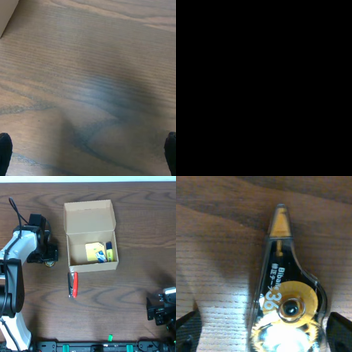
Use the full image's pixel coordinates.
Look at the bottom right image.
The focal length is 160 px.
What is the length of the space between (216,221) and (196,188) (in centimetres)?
1.6

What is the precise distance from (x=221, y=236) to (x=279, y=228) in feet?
0.10

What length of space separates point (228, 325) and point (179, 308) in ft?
0.10

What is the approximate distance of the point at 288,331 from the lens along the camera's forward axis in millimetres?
79

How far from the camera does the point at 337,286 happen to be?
9.2cm

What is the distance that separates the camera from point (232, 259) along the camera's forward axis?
0.08 meters

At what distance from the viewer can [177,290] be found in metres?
0.09

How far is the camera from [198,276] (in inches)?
3.31

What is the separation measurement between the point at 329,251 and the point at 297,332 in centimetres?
4.5

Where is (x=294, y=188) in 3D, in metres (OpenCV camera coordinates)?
(0.014, -0.034, 0.071)

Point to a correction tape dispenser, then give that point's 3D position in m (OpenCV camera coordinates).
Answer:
(286, 288), at (0.010, 0.011, 0.074)

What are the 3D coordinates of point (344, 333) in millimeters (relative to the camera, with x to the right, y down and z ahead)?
(37, 32, 74)

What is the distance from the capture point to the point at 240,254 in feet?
0.27

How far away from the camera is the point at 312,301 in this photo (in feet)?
0.25

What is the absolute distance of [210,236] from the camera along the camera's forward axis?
0.251ft
